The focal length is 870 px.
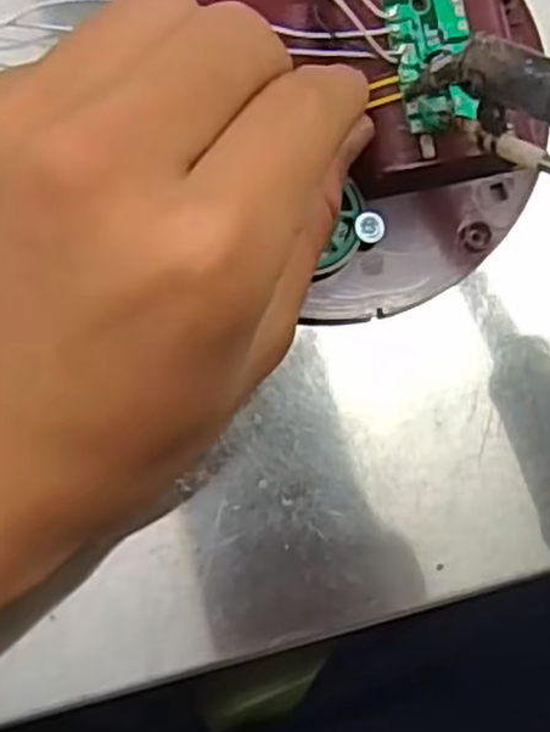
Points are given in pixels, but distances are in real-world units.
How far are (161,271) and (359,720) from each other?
0.858 feet

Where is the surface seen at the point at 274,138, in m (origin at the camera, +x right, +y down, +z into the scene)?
(0.000, -0.043, 0.164)

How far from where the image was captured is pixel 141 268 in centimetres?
14.7

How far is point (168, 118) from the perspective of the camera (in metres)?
0.157

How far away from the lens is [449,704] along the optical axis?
33.9 cm

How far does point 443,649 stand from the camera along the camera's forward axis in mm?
345

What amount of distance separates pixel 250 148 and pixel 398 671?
25.6 centimetres

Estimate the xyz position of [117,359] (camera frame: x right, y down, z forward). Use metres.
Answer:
(-0.028, -0.001, 0.157)

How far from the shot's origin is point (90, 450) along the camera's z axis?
17.0 centimetres

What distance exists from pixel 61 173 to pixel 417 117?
0.105m

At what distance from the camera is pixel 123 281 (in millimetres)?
149

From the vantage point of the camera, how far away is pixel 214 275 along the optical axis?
0.482 ft

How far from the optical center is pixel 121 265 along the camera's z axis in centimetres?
14.8

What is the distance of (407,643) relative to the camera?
13.77 inches

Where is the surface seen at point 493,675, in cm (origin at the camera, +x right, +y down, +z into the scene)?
(8.7, 12.4, 33.6)
